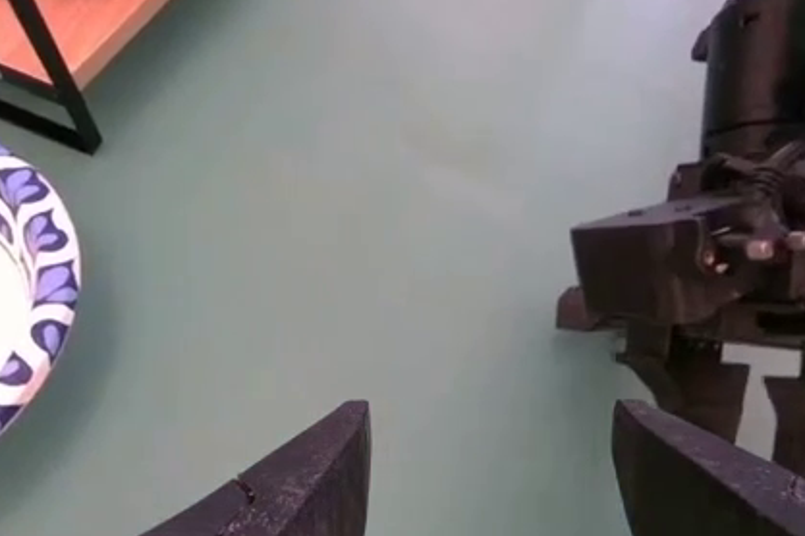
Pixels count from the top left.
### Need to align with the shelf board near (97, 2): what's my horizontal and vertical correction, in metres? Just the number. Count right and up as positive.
[-0.185, 0.100]

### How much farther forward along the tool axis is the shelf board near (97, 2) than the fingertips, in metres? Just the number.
0.257

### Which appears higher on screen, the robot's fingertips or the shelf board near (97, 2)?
the shelf board near (97, 2)

